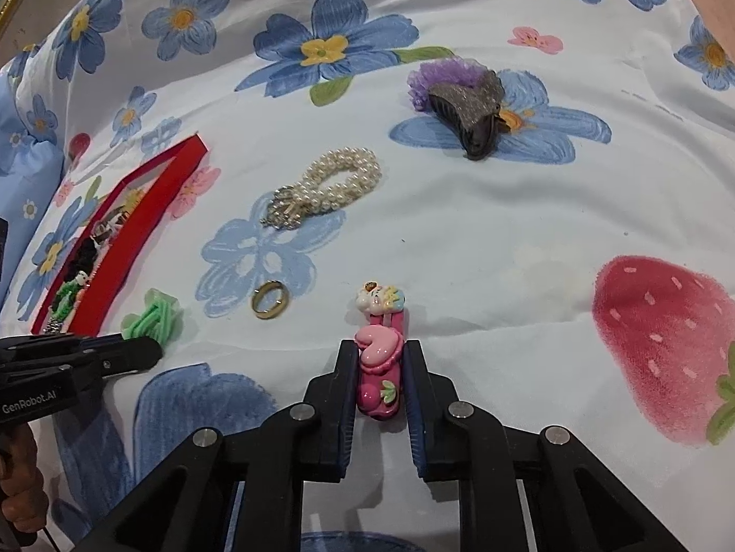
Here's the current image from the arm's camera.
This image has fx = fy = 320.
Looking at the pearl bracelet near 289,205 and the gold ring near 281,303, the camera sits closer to the gold ring.
